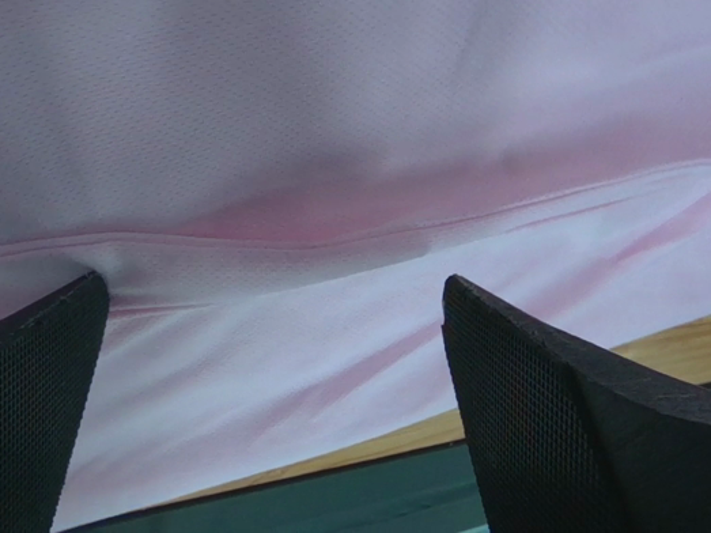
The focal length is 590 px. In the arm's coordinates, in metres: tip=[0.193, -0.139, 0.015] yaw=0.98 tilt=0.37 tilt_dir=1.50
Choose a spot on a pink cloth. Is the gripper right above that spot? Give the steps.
Pink cloth: pixel (284, 98)
Where the gripper would land: (253, 244)
Offset right in the picture ≈ 0.008 m
Offset up in the picture ≈ 0.043 m
Picture right, in the arm's axes = (cos(yaw), sin(yaw)) = (cos(0.98), sin(0.98)) = (0.557, 0.830)
Picture up, in the arm's axes = (-sin(yaw), cos(yaw)) = (-0.830, 0.557)
Move = offset right * picture right + offset up * picture up = 0.008 * (0.557, 0.830) + 0.043 * (-0.830, 0.557) = (-0.031, 0.031) m
Target = tip + move = (0.193, -0.139) + (-0.031, 0.031) = (0.162, -0.108) m
Length of the move = sqrt((-0.031)^2 + 0.031^2) = 0.044 m
Lined up (within 0.02 m)? 0.044 >= 0.02, so no
